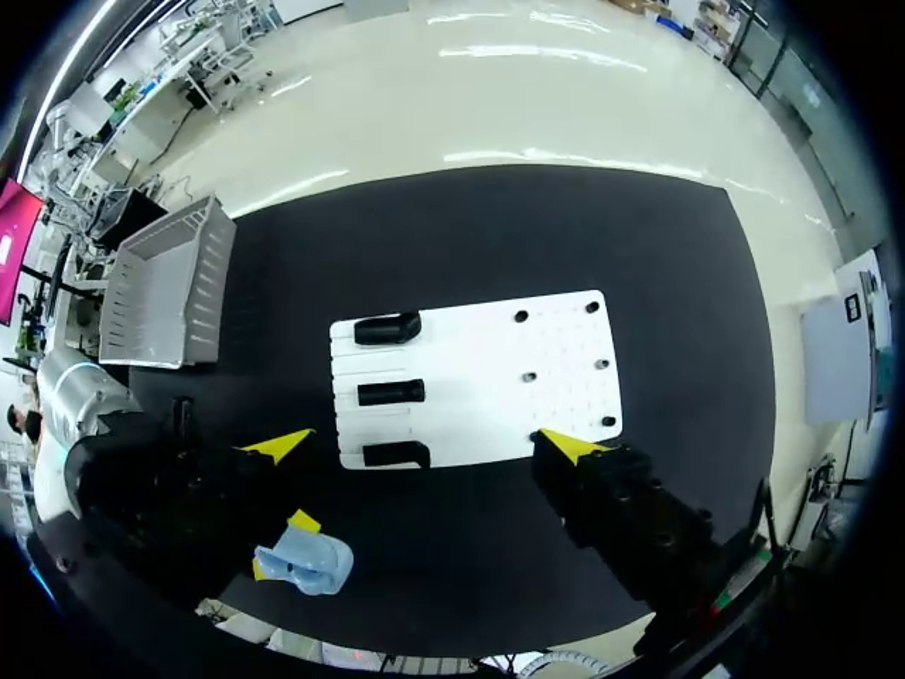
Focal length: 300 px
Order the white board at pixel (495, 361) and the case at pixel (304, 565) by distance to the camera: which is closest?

case

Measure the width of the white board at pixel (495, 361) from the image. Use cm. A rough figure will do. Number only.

16

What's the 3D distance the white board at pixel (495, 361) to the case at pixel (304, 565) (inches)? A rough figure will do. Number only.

9

